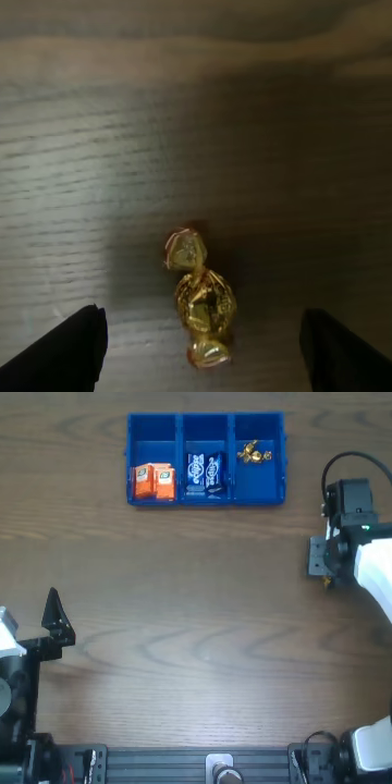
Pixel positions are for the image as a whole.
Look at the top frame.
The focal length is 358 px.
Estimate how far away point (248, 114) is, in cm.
13.0
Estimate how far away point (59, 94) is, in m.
0.123
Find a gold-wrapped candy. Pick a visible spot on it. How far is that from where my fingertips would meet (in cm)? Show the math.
Where the fingertips would meet: at (209, 309), depth ≈ 9.9 cm
Gold-wrapped candy: at (202, 300), depth ≈ 12.3 cm
Forward = object depth − fingertip depth = 12.3 − 9.9 = 2.4 cm
Right of the fingertips ≈ -0.2 cm
Down from the fingertips ≈ 0.4 cm
Total distance = √(forward² + right² + down²) = √(2.4² + (-0.2)² + 0.4²) = 2.4 cm
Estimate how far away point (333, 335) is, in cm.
7.9
